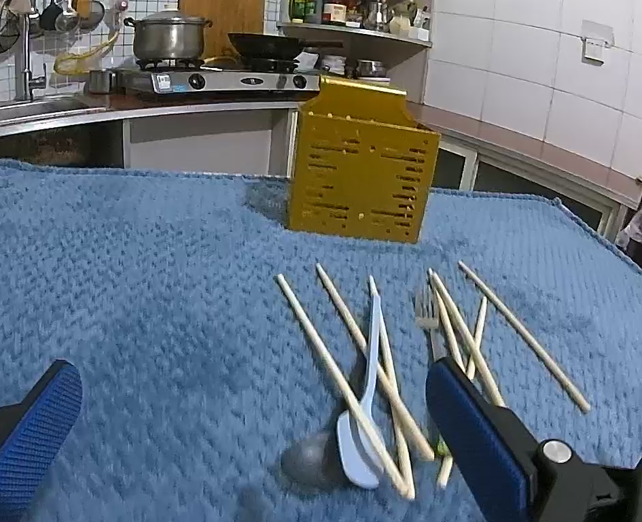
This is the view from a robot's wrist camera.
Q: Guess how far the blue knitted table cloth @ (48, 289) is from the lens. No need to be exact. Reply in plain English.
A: Along the camera's viewing axis, the blue knitted table cloth @ (48, 289) is 29cm out.
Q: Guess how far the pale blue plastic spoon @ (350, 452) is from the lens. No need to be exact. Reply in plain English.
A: Along the camera's viewing axis, the pale blue plastic spoon @ (350, 452) is 20cm out.
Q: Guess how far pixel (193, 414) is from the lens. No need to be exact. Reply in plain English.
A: Along the camera's viewing axis, pixel (193, 414) is 22cm out.
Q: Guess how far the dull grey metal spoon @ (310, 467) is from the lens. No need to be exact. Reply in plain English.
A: Along the camera's viewing axis, the dull grey metal spoon @ (310, 467) is 19cm out.
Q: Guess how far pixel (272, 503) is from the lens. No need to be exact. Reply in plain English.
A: Along the camera's viewing axis, pixel (272, 503) is 18cm out.
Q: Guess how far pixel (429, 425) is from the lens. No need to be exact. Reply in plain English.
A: Along the camera's viewing axis, pixel (429, 425) is 24cm out.
